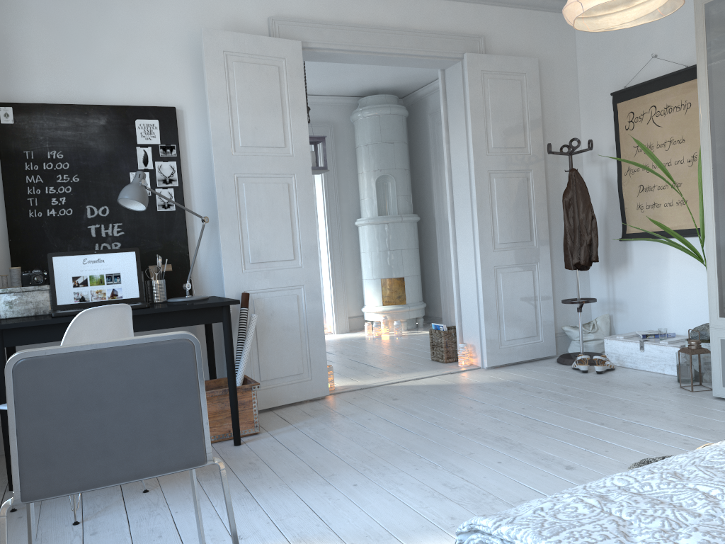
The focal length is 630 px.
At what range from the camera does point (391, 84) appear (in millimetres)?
7099

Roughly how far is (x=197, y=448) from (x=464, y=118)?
3.70 m

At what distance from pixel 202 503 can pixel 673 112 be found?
12.9ft

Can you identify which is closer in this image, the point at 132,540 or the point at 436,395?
the point at 132,540

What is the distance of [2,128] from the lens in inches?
134

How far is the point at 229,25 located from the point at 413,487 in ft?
9.90

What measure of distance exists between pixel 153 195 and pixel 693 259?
11.8 ft

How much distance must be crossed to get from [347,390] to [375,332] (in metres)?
2.60

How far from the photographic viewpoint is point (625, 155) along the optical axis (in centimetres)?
474

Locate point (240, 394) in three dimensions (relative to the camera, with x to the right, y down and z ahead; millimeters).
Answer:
(-662, 600, 3403)

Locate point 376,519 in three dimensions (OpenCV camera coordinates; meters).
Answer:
(0.05, 0.84, 2.24)

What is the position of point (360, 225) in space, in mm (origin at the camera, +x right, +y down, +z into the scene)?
(-29, -678, 7356)

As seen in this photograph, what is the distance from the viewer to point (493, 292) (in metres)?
4.72

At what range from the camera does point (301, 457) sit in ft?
9.85

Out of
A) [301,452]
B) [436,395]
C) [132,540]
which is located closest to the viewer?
[132,540]

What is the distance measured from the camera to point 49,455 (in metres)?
1.45

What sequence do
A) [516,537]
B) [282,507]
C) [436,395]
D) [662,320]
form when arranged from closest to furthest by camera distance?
[516,537]
[282,507]
[436,395]
[662,320]

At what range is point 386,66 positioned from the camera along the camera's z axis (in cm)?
640

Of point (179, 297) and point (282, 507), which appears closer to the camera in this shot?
point (282, 507)

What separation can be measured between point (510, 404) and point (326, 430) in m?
1.11

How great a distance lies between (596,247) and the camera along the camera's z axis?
4569 millimetres

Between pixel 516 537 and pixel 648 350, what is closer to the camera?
pixel 516 537

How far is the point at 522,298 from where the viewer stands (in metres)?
4.83
